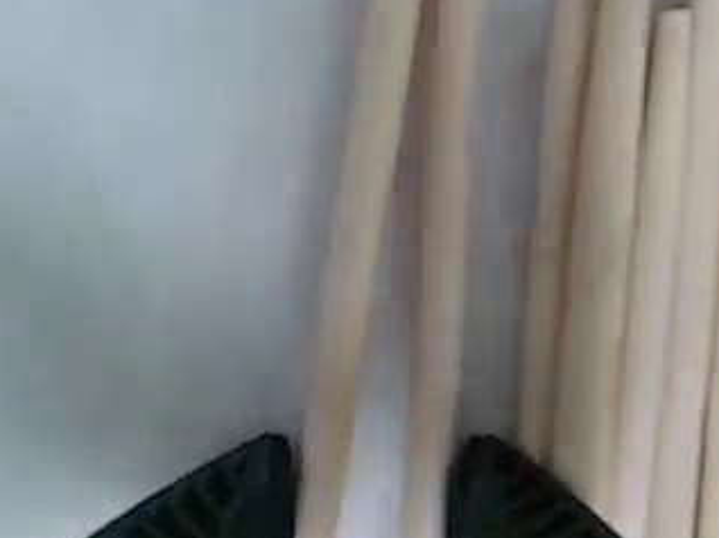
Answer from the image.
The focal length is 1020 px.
What is the depth value of point column 118, row 525?
[1] 6.6 inches
[2] 10.3 inches
[3] 4.3 inches
[4] 16.0 inches
[3] 4.3 inches
What distance separates point column 218, row 297 from the camera?
[1] 1.9 inches
[2] 5.1 inches
[3] 8.4 inches
[4] 3.1 inches
[2] 5.1 inches
Estimate how far from the lens point column 414, row 134 is.
[1] 5.2 inches
[2] 2.5 inches
[3] 10.6 inches
[1] 5.2 inches
From this vantage point, how far off is point column 421, row 191?
[1] 18.0 inches
[2] 7.9 inches
[3] 5.2 inches
[4] 11.9 inches
[3] 5.2 inches
